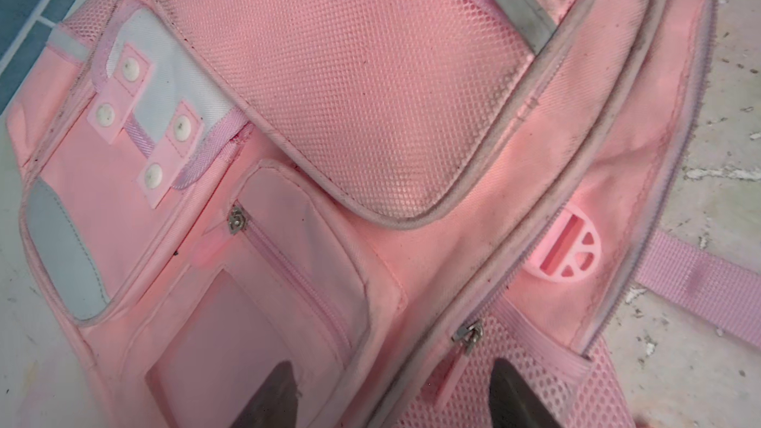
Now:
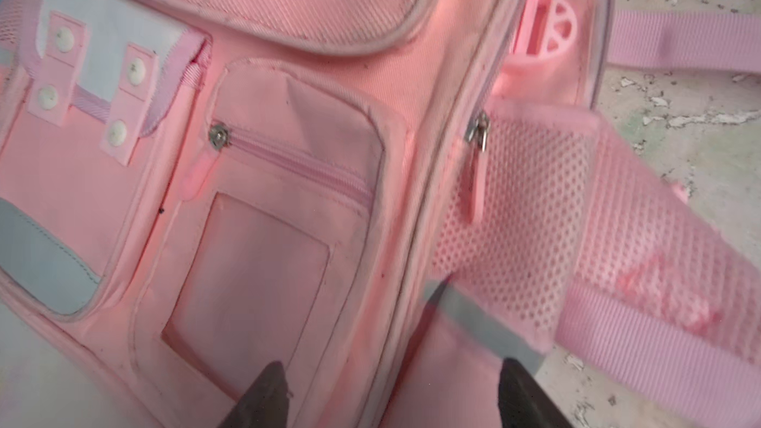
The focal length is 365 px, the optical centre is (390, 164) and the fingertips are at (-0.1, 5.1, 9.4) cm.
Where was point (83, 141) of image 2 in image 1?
[125, 166]
